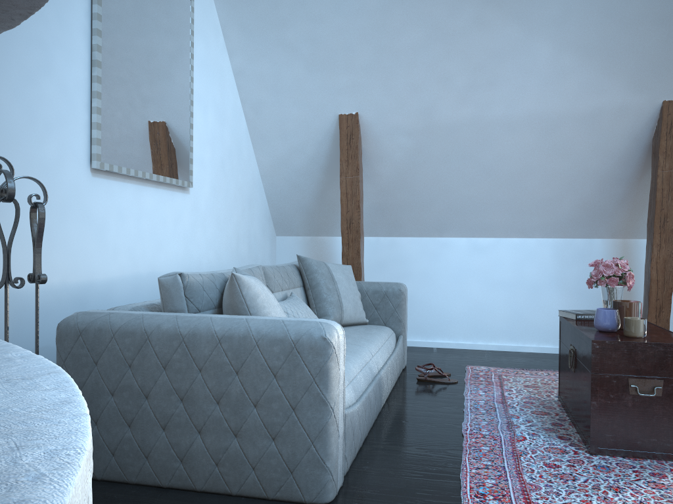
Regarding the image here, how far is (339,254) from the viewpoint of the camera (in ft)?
17.1

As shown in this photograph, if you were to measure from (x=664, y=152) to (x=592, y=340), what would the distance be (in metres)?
2.14

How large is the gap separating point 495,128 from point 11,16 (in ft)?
11.6

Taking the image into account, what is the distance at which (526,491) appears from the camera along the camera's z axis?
2084 millimetres

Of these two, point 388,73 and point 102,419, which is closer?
point 102,419

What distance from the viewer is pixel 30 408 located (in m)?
0.80

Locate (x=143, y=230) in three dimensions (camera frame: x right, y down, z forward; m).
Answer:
(-1.05, -0.12, 3.17)

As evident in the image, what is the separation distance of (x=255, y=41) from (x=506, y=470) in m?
3.24

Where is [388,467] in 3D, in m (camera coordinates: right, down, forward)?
(0.20, 0.86, 2.31)

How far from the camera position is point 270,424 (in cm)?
198

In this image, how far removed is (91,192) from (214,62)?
5.48ft

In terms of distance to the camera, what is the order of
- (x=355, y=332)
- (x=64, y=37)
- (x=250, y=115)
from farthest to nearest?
1. (x=250, y=115)
2. (x=355, y=332)
3. (x=64, y=37)

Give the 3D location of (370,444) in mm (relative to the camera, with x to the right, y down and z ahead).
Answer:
(149, 851, 2572)

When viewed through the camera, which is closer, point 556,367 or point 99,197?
point 99,197

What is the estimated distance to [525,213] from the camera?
4691mm

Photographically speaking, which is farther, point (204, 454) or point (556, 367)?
point (556, 367)

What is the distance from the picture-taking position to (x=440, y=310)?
502 centimetres

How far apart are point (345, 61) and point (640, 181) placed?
2.35 m

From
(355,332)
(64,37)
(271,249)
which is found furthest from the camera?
(271,249)

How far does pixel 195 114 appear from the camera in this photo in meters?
3.75

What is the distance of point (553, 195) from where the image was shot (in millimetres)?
4532

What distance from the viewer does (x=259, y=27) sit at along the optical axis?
4056 millimetres

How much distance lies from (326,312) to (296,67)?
1.81 metres
